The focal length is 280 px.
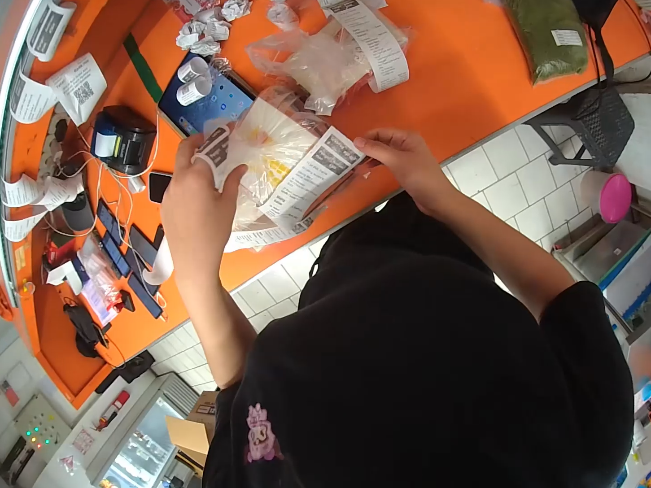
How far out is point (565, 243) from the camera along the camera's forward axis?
1054mm

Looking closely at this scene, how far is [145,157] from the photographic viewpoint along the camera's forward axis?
545mm

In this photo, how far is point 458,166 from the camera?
110.7 centimetres

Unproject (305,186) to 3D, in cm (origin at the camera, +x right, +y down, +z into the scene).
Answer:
(-2.5, -7.1, 33.4)

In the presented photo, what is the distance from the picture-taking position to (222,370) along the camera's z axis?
0.307m

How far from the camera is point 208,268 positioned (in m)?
0.245

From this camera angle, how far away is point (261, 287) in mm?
1597

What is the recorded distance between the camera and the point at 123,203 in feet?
2.012

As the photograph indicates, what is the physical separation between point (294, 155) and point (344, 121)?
12.8cm

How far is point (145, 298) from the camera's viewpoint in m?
0.737

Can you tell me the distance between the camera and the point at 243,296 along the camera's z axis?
63.44 inches

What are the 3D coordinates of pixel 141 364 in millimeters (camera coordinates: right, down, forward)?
(-1971, 1258, 2245)

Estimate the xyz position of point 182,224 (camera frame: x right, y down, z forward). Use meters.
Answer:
(-0.131, -0.018, 0.229)
